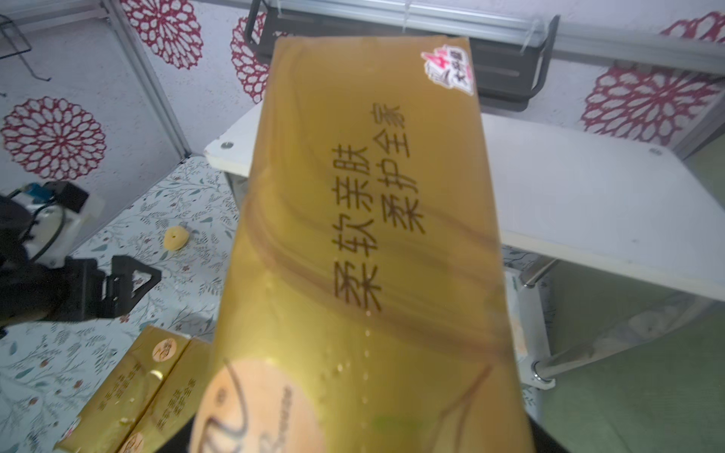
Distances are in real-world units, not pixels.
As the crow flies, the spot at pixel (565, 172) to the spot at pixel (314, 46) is 11 inches.
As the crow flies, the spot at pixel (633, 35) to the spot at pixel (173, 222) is 38 inches.
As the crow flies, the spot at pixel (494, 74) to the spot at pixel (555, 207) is 11 inches.
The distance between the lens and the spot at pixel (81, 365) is 17 inches.
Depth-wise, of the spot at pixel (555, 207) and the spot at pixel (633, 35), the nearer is the spot at pixel (555, 207).
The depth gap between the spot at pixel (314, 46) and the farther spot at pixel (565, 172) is 6 inches.
